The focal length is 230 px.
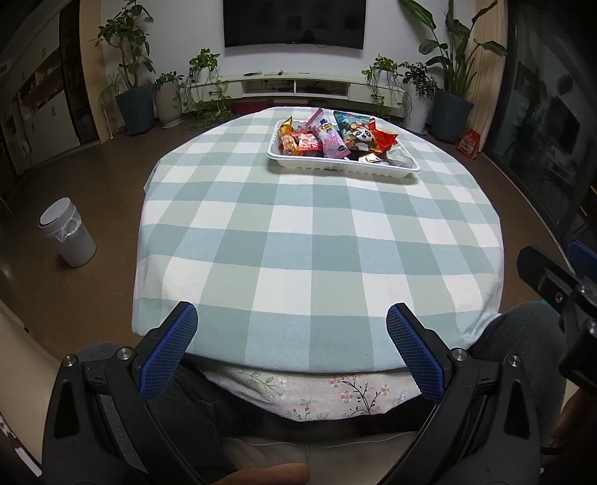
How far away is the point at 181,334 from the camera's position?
0.088m

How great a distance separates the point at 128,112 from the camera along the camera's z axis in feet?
5.600

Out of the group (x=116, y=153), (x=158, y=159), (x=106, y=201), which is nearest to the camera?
(x=106, y=201)

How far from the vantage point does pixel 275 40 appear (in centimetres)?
163.4

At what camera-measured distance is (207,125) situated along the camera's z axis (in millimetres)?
1849

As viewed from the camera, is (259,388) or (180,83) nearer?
(259,388)

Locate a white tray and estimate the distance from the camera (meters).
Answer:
(344,166), 0.375 meters

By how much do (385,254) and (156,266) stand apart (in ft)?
0.909

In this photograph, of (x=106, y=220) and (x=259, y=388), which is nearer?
(x=259, y=388)

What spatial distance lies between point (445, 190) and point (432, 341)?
1.324 ft

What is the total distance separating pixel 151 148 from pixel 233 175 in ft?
6.139

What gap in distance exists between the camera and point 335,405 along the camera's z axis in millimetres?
162

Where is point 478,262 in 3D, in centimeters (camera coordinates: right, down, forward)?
(26.6, 3.3, 24.7)

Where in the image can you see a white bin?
[67,239]

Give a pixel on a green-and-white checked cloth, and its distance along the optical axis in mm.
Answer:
(317, 231), 285 mm

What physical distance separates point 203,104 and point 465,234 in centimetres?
232.1

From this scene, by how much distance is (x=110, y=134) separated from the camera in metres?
1.996

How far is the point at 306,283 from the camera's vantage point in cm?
23.3

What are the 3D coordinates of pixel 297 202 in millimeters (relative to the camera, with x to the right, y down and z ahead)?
(8, -52, 325)

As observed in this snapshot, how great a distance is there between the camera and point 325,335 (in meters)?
0.193
